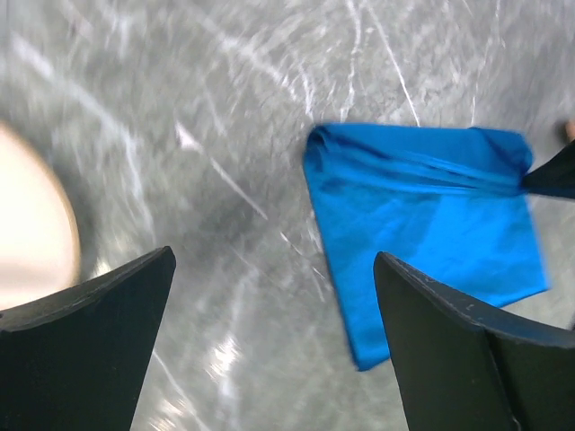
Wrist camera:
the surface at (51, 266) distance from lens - 20cm
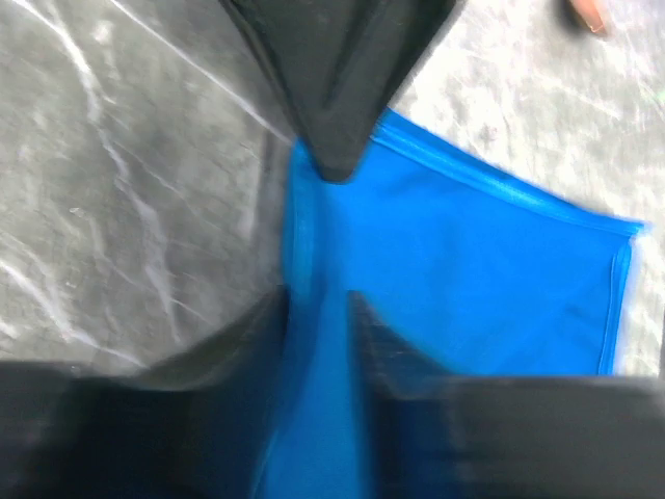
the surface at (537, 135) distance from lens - 25cm
